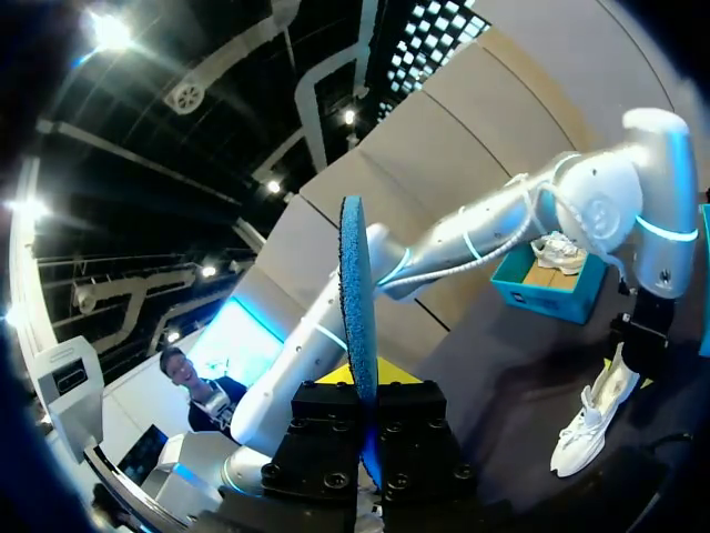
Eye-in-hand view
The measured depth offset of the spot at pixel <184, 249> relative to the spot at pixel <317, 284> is 2.72 m.
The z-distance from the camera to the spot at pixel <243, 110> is 3.18 m.
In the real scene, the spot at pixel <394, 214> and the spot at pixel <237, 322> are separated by 1.61 m, point to point.
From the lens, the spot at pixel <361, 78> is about 4.18 m away.
